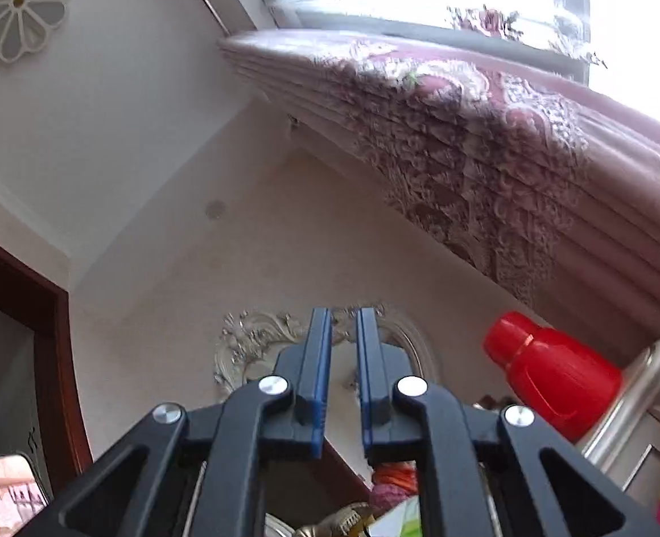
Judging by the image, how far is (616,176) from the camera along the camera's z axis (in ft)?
1.012

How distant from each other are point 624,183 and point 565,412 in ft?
0.967

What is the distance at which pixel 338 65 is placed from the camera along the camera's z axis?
0.621 m

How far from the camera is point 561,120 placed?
36.2 centimetres

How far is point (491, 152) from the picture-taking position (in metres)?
0.461

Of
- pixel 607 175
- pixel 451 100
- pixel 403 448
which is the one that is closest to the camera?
pixel 403 448

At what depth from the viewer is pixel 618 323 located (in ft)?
1.278

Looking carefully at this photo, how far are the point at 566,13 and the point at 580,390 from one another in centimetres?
55.8

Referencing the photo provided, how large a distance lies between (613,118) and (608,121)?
0.046ft

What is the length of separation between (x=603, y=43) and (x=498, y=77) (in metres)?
0.196

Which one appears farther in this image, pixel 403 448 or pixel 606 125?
pixel 606 125

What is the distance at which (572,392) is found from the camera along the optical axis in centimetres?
34.3

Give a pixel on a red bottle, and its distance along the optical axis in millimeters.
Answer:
[556,372], 363 millimeters

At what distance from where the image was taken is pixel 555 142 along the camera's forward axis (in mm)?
360

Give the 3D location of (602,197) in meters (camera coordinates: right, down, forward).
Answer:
(0.343, -0.079, 0.335)

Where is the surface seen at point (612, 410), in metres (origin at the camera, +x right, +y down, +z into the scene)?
(0.331, 0.184, 0.291)

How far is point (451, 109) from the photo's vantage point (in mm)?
474

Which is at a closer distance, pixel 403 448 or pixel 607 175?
pixel 403 448
